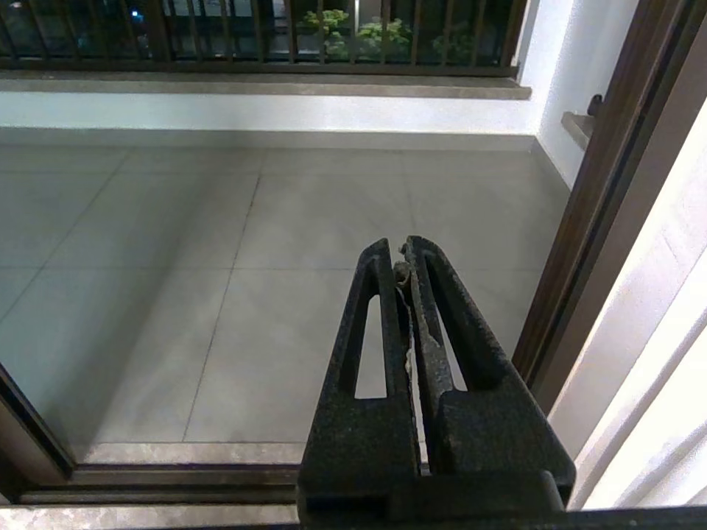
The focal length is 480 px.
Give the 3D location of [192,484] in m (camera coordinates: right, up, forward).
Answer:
(-0.323, -0.442, 0.951)

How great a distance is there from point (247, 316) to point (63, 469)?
0.518m

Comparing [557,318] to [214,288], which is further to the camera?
[214,288]

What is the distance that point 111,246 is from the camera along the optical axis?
1.473 metres

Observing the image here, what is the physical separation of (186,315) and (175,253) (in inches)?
9.89

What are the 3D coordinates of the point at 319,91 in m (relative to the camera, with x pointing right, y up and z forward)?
(-0.143, 0.734, 2.012)

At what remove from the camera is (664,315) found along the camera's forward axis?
1.483ft

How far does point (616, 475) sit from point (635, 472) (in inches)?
1.51

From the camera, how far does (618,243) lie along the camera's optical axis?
485 mm

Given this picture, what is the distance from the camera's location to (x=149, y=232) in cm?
151.6

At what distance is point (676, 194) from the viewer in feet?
1.384

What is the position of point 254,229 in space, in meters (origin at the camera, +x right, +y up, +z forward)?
(-0.316, 0.114, 1.527)

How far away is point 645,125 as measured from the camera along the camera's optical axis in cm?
42.8

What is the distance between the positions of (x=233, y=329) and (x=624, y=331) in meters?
0.964

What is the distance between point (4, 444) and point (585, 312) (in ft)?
3.370

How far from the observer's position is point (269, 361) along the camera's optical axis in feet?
3.886

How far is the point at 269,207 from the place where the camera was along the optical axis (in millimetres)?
1616

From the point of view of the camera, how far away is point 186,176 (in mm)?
1728

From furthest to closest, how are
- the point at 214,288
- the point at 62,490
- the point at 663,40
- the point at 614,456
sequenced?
the point at 214,288 → the point at 62,490 → the point at 614,456 → the point at 663,40

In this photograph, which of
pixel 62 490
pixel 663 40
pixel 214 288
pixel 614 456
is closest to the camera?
pixel 663 40

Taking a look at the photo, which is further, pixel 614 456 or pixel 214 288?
pixel 214 288

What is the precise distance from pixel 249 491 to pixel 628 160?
34.51 inches

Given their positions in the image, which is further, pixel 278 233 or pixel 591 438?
pixel 278 233
